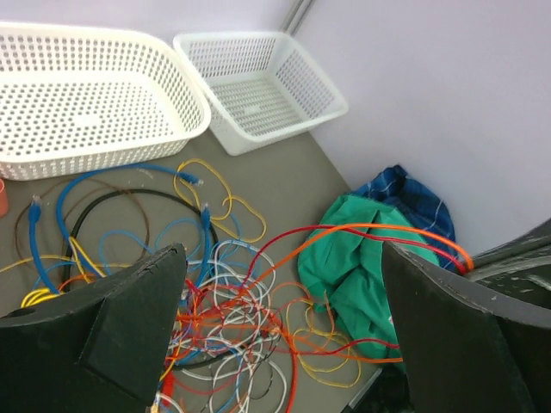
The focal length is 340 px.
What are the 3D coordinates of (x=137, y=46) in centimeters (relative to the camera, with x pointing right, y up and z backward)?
(-26.2, 29.6, -61.2)

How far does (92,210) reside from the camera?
1.628ft

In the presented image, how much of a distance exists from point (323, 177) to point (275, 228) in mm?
210

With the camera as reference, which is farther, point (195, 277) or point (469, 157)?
point (469, 157)

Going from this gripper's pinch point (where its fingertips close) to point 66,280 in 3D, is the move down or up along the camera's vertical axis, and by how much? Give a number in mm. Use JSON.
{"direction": "down", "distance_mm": 76}

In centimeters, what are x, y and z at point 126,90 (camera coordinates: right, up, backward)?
(-28.9, 22.0, -63.0)

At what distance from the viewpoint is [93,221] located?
489mm

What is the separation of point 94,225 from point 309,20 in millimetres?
663

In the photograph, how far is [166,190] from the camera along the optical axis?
572 millimetres

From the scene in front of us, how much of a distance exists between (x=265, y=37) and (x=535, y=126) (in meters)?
0.576

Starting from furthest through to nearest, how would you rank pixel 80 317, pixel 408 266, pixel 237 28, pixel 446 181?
pixel 237 28 → pixel 446 181 → pixel 408 266 → pixel 80 317

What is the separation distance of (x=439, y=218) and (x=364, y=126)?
26.8 centimetres

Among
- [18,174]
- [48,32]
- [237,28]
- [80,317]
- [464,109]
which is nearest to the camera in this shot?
[80,317]

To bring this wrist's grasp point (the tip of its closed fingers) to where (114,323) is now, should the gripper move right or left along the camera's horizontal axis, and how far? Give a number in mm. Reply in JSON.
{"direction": "left", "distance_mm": 44}

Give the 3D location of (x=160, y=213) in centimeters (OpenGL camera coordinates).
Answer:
(-19.4, -1.1, -54.6)

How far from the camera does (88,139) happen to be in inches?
21.39

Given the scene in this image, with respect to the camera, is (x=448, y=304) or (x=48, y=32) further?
(x=48, y=32)

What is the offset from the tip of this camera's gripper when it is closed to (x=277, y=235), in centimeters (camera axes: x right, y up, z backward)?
(-0.5, -3.4, -48.8)

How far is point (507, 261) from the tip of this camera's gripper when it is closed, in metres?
0.120

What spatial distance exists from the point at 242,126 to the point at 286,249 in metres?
0.291

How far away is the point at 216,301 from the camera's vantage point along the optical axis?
51.6cm

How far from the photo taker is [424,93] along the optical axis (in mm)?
675

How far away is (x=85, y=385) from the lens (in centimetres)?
7.5

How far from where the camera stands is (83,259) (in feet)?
1.480

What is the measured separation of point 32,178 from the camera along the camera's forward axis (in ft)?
1.525

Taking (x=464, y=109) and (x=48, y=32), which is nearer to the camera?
(x=48, y=32)

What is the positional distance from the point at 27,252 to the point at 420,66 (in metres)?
0.732
